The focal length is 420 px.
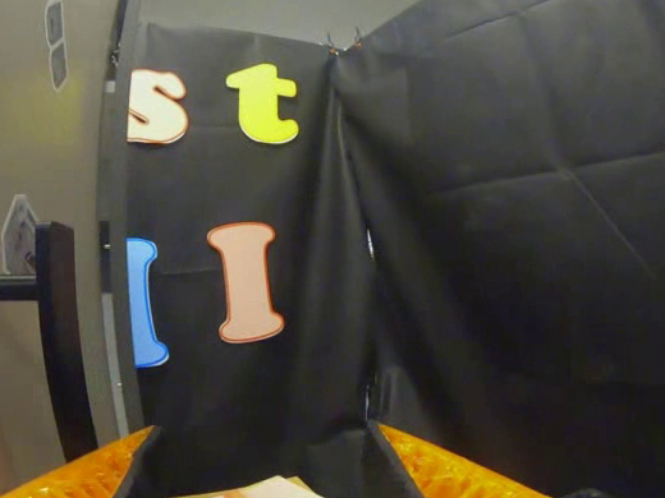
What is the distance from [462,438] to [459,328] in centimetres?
29.1

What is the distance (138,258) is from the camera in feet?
2.602

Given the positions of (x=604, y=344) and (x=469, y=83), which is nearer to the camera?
(x=604, y=344)

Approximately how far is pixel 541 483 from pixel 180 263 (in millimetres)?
938

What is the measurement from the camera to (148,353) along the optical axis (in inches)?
30.15

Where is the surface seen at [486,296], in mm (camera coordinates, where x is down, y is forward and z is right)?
(101, 748, 302)

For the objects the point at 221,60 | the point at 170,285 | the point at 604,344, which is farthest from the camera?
the point at 221,60

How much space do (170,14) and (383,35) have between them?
0.613m

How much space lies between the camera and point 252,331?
3.016 feet

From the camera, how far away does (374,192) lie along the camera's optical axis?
1.018m

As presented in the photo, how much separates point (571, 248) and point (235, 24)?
3.652ft

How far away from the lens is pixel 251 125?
0.997 meters

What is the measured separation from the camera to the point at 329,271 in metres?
1.029

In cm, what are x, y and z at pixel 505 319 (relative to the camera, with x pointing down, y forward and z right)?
(14.6, 71.2, 33.1)

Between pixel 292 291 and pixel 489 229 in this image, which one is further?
pixel 292 291

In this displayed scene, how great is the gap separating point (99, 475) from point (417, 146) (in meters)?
0.888

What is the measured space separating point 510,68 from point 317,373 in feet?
2.956

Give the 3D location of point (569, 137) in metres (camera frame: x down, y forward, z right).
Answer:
(-0.214, 0.590, 0.414)

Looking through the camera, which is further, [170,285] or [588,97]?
[170,285]

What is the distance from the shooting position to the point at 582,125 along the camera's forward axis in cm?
56.7

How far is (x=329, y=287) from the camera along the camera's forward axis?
3.354 feet

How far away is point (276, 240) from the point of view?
0.986m

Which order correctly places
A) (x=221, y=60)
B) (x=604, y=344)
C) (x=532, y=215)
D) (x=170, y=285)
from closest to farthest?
(x=604, y=344) < (x=532, y=215) < (x=170, y=285) < (x=221, y=60)
